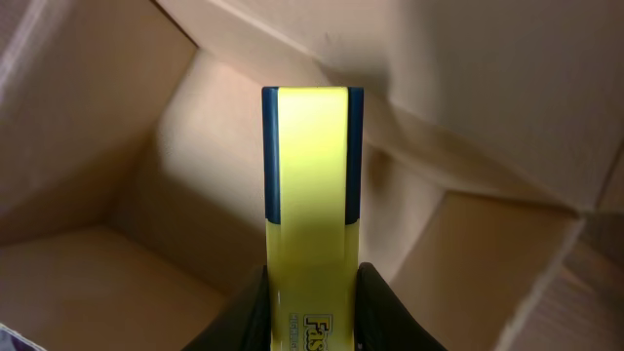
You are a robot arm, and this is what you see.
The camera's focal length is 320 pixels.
depth of the point at (489,113)	10.0 cm.
distance camera to the point at (26,194)	13.7 cm.
depth at the point at (343,115)	7.3 cm.
the point at (188,94) / the point at (26,194) distance	10.0 cm.
depth at the point at (188,94)	20.2 cm.
camera-nearest of the point at (604,178) and the point at (27,282)	The point at (604,178).
range to the point at (581,143)	9.9 cm.
